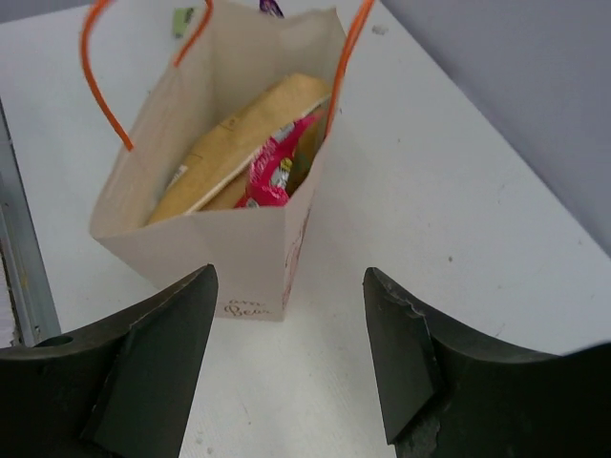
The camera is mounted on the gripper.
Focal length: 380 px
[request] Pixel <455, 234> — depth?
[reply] 531mm
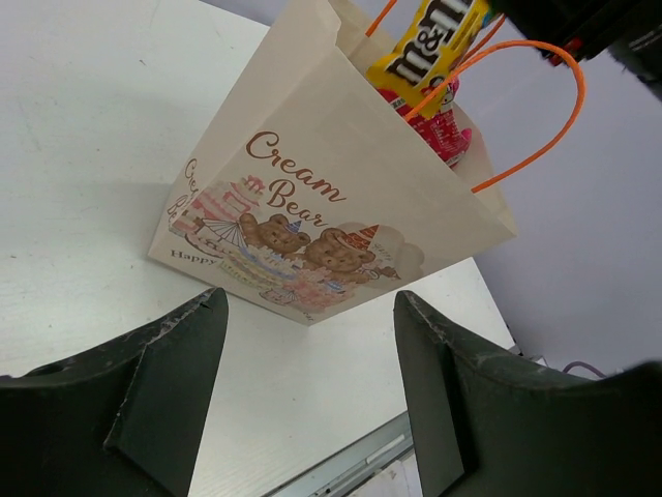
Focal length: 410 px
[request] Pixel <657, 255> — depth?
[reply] 675mm
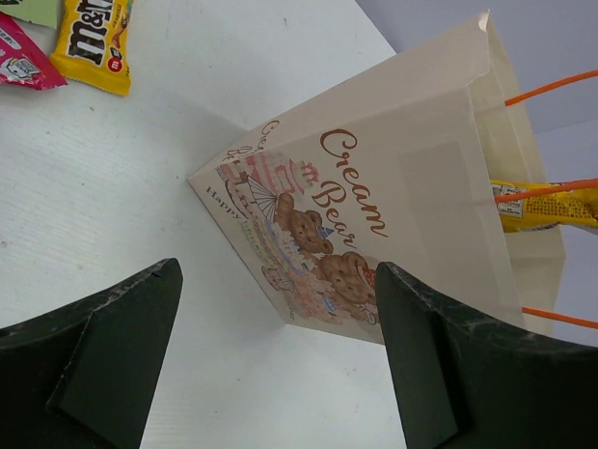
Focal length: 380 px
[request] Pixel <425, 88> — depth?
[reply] 210mm
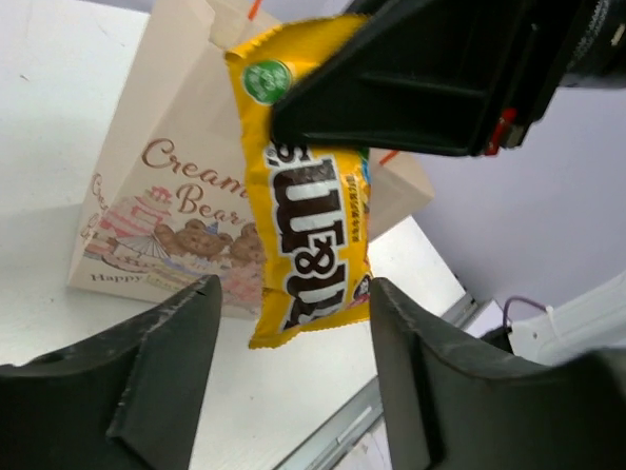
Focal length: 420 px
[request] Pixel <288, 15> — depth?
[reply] 912mm
